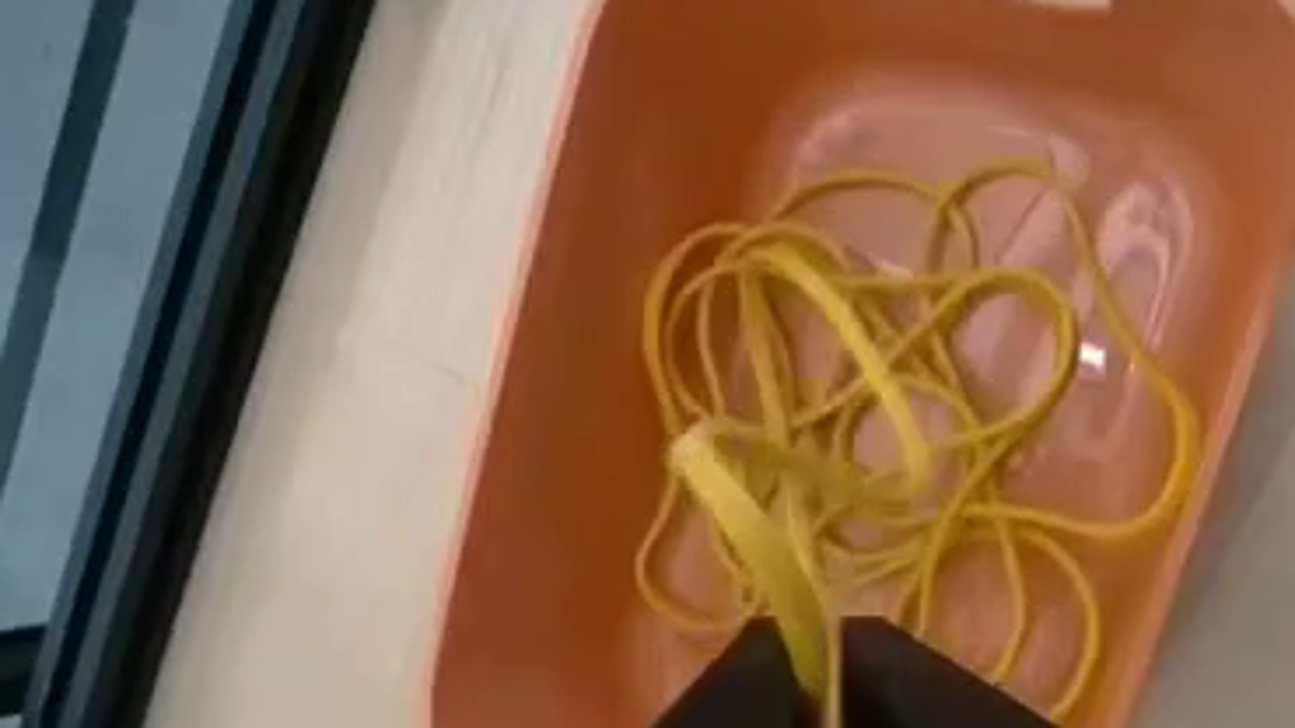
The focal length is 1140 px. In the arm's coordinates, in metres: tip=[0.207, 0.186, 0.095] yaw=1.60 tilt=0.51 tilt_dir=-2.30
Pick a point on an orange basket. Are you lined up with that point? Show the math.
Orange basket: pixel (575, 372)
Spot straight below the gripper: (990, 593)
Error right in the picture ≈ -0.060 m
Error up in the picture ≈ 0.038 m
Picture right, in the arm's axes = (cos(yaw), sin(yaw)) = (cos(1.60), sin(1.60)) = (-0.029, 1.000)
Picture up, in the arm's axes = (-sin(yaw), cos(yaw)) = (-1.000, -0.029)
Move = error right · picture right + error up · picture up = -0.060 · (-0.029, 1.000) + 0.038 · (-1.000, -0.029) = (-0.036, -0.061) m
Goal = tip + move = (0.207, 0.186) + (-0.036, -0.061) = (0.171, 0.125) m
Distance to move = √((-0.036)² + (-0.061)²) = 0.071 m
Lined up (within 0.02 m)? 0.071 ≥ 0.02, so no
